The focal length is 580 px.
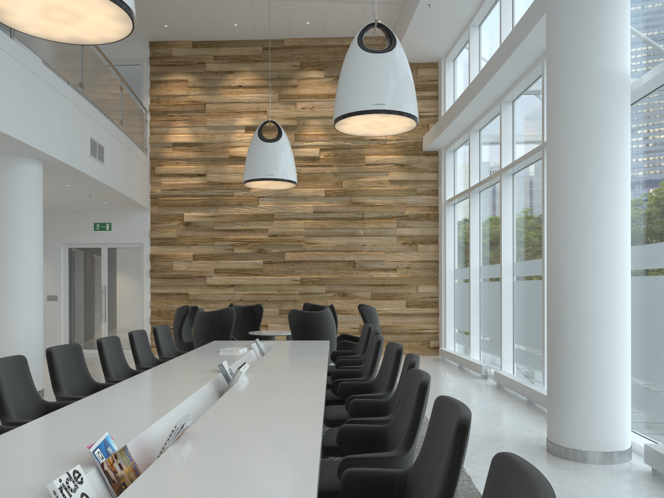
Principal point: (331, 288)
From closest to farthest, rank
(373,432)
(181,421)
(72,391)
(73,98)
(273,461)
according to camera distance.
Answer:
(273,461) → (181,421) → (373,432) → (72,391) → (73,98)

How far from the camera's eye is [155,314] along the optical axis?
40.5ft

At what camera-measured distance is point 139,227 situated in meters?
12.3

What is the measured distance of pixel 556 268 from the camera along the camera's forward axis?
4.83 m

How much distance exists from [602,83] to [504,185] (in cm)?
404

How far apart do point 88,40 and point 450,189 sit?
8891mm

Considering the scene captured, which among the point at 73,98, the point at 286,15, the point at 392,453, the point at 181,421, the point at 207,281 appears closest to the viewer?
the point at 181,421

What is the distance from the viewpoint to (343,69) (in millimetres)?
5766

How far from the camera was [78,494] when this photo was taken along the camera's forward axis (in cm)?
195

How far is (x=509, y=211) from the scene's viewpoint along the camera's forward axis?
863 centimetres

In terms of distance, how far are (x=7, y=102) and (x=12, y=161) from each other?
43.0 inches

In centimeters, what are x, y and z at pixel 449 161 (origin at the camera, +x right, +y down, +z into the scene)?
(239, -260, 1175)

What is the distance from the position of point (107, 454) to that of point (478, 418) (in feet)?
15.5

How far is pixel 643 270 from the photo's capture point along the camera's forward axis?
5.14 m

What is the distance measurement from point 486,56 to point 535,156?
3.24 m

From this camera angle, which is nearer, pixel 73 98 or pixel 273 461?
pixel 273 461

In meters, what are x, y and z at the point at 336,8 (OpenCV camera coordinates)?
(0.08, -5.30, 10.85)

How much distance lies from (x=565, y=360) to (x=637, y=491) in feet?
3.69

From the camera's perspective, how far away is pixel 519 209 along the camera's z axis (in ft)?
27.5

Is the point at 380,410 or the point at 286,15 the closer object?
the point at 380,410

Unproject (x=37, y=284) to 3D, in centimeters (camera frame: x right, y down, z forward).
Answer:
(-379, -5, 739)

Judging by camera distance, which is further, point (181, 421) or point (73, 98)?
point (73, 98)

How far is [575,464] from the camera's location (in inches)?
182
